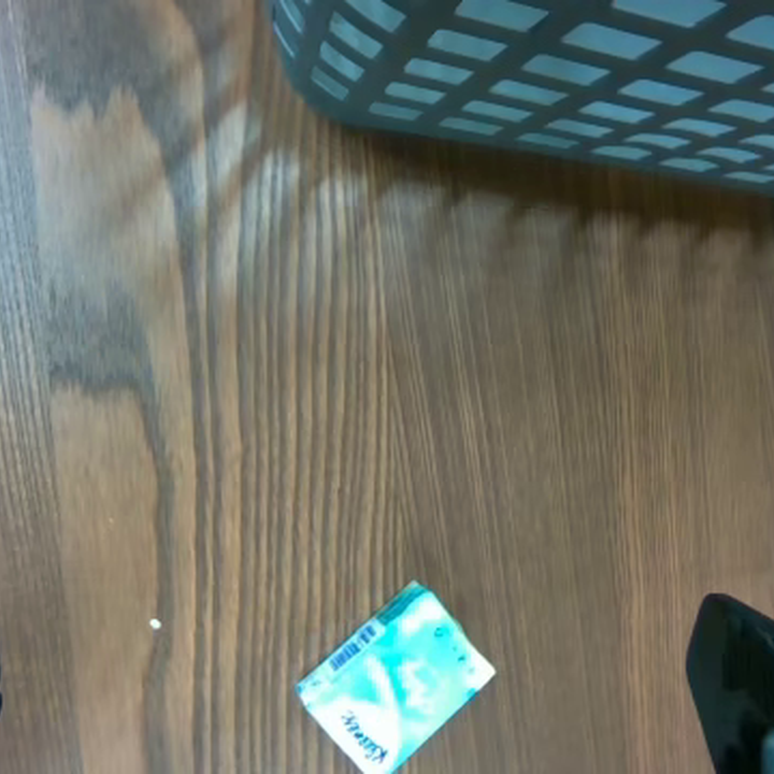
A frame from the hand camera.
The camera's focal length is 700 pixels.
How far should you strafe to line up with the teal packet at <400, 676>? 2.6 centimetres to the right
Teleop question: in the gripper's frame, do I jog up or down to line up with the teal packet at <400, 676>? down
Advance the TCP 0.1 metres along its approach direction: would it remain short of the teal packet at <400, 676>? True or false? true
